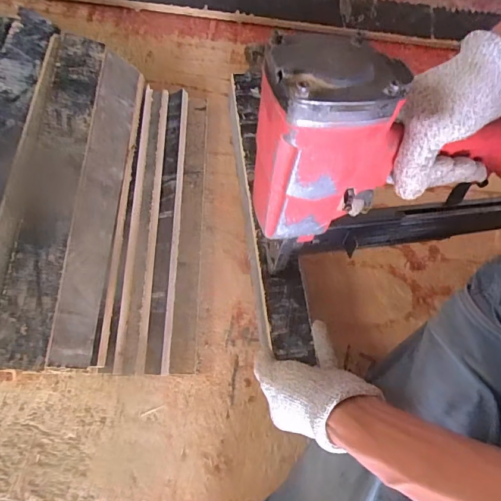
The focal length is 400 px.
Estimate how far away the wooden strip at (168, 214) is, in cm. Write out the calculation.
Endpoints: (179, 91), (157, 375)
True size ≈ 35.7 cm
Size in pixels = √((179 - 157)² + (375 - 91)²) = 285 px
Distance from the camera = focal length · true size / size in pixels = 400 · 35.7 / 285 = 50.1 cm
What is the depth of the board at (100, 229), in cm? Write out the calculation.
Endpoints: (126, 61), (66, 368)
True size ≈ 35.0 cm
Size in pixels = √((126 - 66)² + (368 - 61)²) = 313 px
Distance from the camera = focal length · true size / size in pixels = 400 · 35.0 / 313 = 44.7 cm
